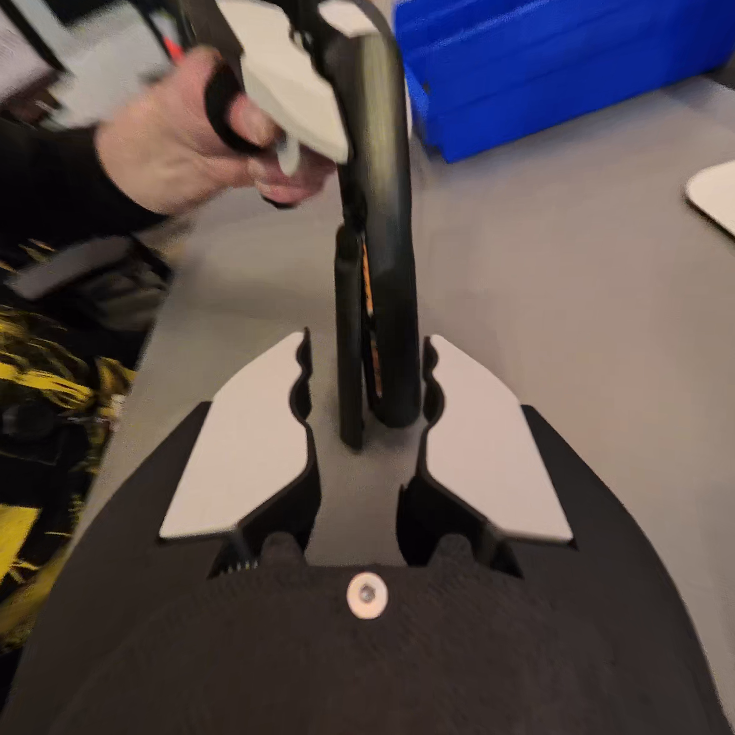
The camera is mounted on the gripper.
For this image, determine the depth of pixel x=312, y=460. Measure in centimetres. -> 7.6
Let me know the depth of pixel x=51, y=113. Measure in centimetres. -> 229.6
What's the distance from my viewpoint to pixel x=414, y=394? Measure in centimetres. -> 17.6
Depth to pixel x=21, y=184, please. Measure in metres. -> 0.304
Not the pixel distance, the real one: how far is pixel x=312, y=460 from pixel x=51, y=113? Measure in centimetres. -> 358.1
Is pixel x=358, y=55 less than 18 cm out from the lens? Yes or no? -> yes
